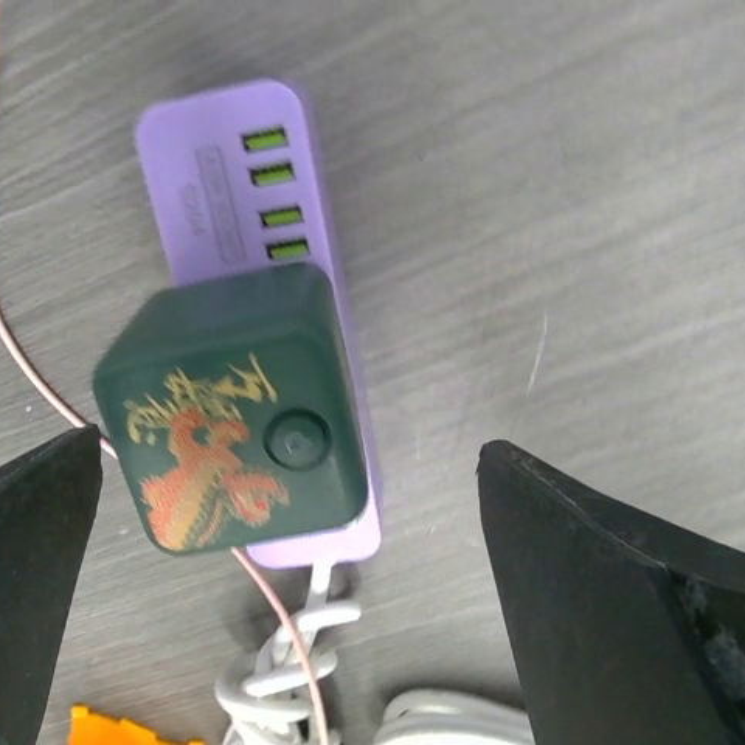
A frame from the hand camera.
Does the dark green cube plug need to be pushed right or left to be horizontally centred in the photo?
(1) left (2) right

2

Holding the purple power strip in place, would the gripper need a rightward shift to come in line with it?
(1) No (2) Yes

1

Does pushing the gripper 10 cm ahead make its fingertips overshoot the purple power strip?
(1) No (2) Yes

2

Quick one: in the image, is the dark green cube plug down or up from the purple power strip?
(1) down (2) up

1

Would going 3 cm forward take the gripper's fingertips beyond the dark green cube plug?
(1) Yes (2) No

1

